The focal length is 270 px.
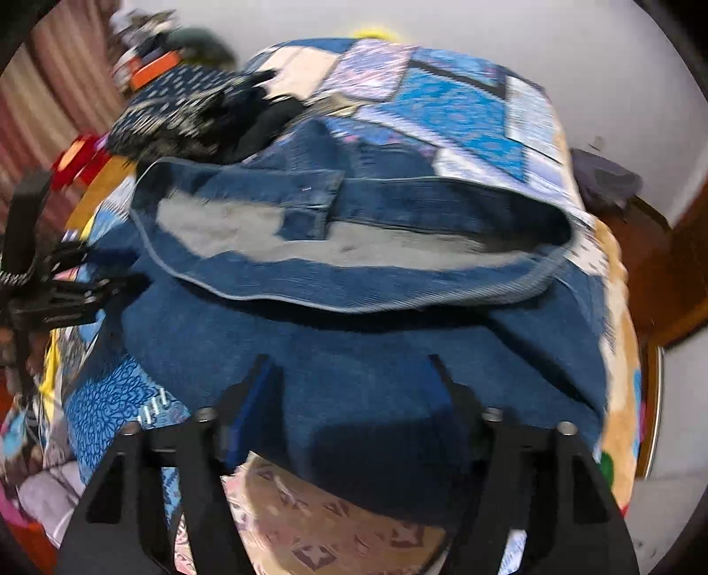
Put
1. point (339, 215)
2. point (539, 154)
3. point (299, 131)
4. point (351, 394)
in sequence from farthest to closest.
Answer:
1. point (539, 154)
2. point (299, 131)
3. point (339, 215)
4. point (351, 394)

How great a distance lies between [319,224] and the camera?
8.39 inches

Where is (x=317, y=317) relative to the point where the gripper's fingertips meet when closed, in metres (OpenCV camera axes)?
(-0.017, -0.023, 0.026)

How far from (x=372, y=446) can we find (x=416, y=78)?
24.00 inches

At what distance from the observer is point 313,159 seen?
246 mm

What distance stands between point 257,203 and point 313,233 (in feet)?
0.234

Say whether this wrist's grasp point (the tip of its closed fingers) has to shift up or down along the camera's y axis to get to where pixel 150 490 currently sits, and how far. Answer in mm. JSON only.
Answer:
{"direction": "down", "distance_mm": 20}

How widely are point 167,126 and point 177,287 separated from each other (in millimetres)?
229

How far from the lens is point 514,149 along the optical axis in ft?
1.154

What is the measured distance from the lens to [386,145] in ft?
0.851

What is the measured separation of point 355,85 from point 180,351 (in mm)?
552

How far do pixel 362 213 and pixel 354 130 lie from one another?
159mm

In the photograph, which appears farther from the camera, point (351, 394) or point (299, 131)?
point (299, 131)

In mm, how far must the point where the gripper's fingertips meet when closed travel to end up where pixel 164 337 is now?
123

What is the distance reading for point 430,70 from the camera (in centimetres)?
41.3

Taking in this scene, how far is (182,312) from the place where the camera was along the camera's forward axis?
0.163 meters

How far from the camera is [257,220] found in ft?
0.752

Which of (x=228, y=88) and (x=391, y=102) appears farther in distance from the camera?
(x=391, y=102)

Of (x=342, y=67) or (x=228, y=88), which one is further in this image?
(x=342, y=67)

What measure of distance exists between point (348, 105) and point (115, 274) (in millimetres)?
362

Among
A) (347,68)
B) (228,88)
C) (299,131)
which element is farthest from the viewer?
(347,68)

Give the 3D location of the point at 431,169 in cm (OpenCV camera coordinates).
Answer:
(9.2, -13.2, 26.0)

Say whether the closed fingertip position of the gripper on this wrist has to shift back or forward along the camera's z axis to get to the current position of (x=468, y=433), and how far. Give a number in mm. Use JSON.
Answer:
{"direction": "back", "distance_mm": 64}

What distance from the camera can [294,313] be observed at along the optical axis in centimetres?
15.7

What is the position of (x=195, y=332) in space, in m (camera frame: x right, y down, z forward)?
(-0.093, 0.024, 0.152)

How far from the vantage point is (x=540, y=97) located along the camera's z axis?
389 millimetres

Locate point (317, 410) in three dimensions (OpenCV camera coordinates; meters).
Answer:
(-0.013, 0.055, 0.122)
